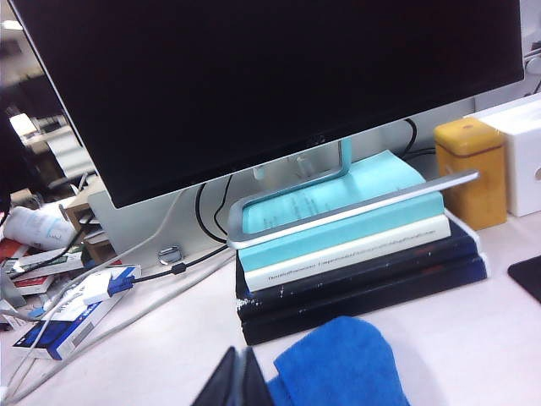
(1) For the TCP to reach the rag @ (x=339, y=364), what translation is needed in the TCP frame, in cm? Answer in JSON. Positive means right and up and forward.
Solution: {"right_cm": 6.6, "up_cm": -24.3, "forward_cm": 17.2}
